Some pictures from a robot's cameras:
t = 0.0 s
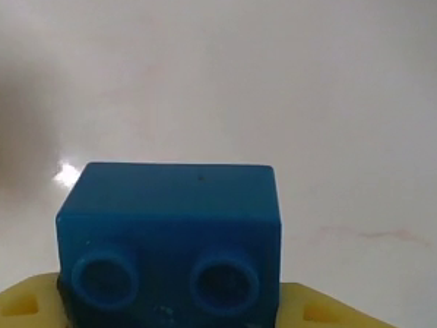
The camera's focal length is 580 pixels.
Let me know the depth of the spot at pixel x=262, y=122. 207mm.
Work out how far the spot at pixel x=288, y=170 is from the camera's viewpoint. 212mm.
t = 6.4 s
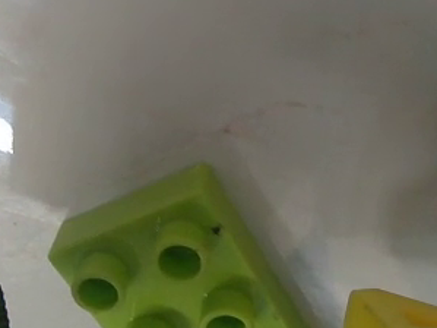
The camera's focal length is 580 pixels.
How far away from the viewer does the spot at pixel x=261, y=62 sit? 90mm.
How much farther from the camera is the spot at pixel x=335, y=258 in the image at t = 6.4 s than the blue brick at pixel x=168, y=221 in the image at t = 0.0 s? 29mm.
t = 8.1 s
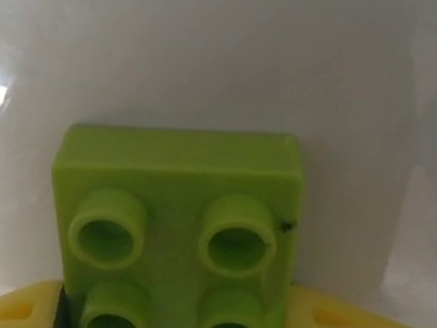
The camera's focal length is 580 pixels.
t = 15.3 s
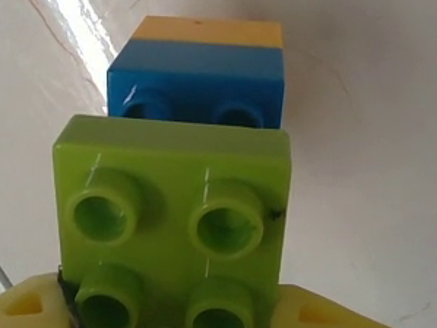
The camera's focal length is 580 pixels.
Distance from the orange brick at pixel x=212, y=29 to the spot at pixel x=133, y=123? 52mm.
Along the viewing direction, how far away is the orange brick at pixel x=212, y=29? 127mm.
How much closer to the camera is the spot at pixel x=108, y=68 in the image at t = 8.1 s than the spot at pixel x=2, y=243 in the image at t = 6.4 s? 39mm.
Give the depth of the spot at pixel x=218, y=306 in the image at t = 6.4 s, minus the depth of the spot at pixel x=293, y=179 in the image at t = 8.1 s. 28mm.
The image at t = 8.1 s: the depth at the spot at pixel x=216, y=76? 73mm.
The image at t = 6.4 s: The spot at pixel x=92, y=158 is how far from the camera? 101mm.
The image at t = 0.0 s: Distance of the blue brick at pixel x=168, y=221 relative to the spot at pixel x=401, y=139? 144mm.
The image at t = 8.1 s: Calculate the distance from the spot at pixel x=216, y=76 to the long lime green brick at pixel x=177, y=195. 16mm.
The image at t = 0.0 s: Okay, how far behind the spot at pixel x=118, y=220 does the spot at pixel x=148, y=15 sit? 116mm.
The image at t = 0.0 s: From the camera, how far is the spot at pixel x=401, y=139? 205mm.
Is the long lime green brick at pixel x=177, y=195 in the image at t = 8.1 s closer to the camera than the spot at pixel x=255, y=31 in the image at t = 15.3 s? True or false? True.
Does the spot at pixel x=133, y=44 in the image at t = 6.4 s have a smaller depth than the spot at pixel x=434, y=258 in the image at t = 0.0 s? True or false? True.
